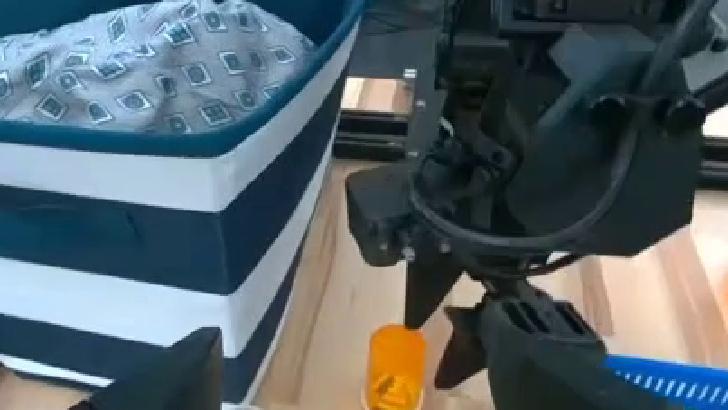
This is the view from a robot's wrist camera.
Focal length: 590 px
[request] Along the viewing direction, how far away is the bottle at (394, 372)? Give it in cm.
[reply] 39.9 cm
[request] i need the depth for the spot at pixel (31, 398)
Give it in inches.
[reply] 16.7 in
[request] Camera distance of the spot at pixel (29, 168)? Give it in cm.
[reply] 26.2 cm
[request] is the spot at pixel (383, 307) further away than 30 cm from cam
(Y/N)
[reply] Y
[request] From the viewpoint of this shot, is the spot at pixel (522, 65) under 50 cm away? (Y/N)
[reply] Y
